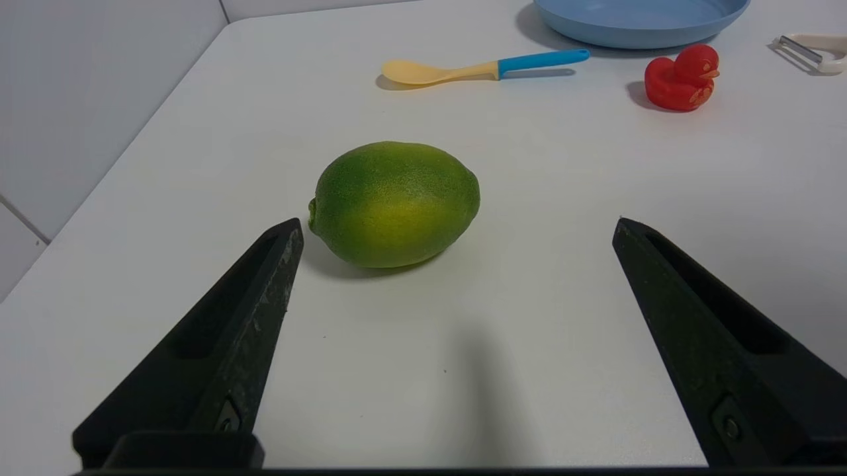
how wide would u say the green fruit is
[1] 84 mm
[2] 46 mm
1
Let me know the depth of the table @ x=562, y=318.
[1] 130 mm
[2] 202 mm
2
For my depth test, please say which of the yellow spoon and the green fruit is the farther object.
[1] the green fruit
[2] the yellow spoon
2
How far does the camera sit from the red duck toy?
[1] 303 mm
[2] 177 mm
1
